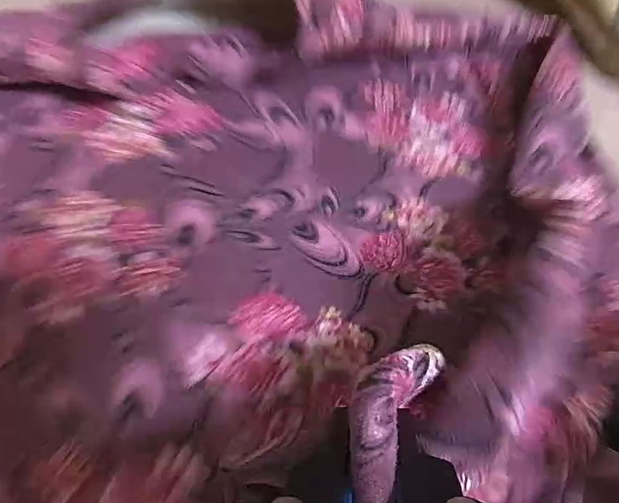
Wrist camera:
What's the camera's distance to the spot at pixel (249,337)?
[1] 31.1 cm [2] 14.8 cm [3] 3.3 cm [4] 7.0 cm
[2] 14.8 cm

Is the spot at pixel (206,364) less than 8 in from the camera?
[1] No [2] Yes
[2] Yes

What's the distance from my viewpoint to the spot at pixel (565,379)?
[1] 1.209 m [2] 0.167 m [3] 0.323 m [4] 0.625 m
[2] 0.167 m

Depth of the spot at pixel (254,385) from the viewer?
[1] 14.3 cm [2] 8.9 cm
[1] 14.3 cm

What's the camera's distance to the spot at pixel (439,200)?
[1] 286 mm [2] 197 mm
[2] 197 mm

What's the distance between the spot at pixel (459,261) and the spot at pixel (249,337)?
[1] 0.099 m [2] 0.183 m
[1] 0.099 m

